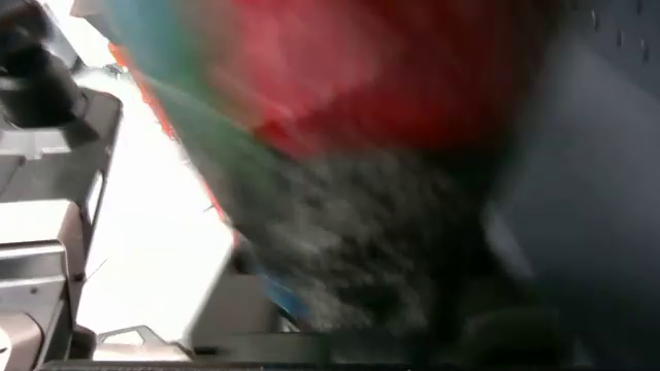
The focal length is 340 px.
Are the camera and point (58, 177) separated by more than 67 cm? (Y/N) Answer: N.
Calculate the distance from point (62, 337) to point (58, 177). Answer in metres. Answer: 0.181 m.
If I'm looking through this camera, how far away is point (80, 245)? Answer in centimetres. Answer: 36.6 cm.
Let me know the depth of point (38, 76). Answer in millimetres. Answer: 392 mm.
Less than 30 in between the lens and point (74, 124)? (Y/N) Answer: Y.
